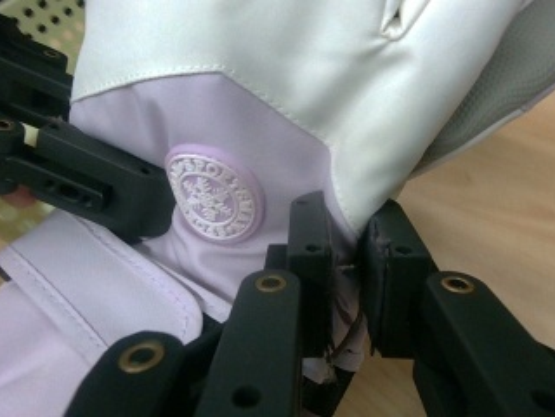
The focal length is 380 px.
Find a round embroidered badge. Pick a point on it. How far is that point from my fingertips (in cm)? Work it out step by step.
Where the fingertips would meet: at (334, 230), depth ≈ 11.2 cm
Round embroidered badge: at (217, 191), depth ≈ 9.5 cm
Forward = object depth − fingertip depth = 9.5 − 11.2 = -1.7 cm
Right of the fingertips ≈ -3.1 cm
Down from the fingertips ≈ -1.1 cm
Straight-line distance = √(forward² + right² + down²) = √((-1.7)² + (-3.1)² + (-1.1)²) = 3.7 cm
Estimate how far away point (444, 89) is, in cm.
7.8
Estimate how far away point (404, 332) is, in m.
0.079
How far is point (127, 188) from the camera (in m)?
0.091
